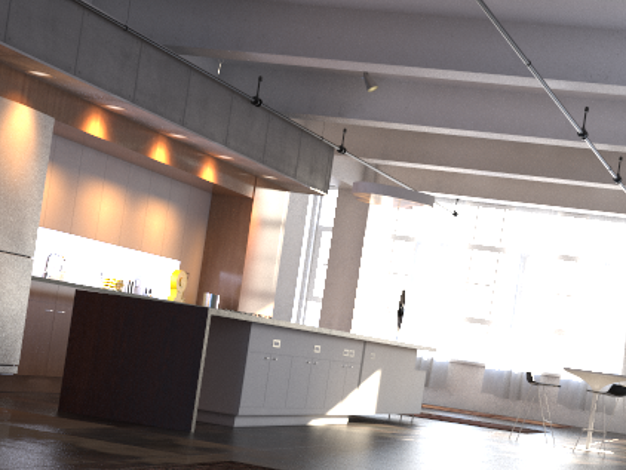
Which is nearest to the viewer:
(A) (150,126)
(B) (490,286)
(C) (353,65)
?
(C) (353,65)

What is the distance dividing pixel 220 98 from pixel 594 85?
4.11 meters

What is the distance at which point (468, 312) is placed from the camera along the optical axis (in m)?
23.7

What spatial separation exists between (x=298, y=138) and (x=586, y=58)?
5047mm

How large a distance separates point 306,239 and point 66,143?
1160 centimetres

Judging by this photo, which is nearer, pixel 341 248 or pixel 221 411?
pixel 221 411

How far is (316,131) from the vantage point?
18.9 meters

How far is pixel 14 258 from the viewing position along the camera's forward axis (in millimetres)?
11643

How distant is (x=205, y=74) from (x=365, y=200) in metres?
3.73

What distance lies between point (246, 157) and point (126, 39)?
113 inches

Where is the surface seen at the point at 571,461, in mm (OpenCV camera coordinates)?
(2540, 2229, 12650)

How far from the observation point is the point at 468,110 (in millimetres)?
15158

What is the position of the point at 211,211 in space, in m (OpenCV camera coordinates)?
(-1.22, -0.28, 16.42)

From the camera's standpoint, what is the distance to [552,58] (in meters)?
11.9

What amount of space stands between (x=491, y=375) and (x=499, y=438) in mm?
7810

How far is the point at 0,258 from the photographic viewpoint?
11.5 meters

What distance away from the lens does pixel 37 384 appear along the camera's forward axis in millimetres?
12378

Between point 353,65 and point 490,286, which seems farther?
point 490,286

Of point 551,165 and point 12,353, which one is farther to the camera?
point 551,165

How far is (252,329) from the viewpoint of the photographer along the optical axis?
11312 mm

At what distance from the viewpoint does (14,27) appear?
10.6 m

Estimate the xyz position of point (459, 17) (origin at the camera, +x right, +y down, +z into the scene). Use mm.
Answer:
(1349, -2002, 12257)

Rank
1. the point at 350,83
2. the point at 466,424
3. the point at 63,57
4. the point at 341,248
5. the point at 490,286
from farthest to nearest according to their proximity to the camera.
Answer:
the point at 490,286 → the point at 341,248 → the point at 466,424 → the point at 350,83 → the point at 63,57
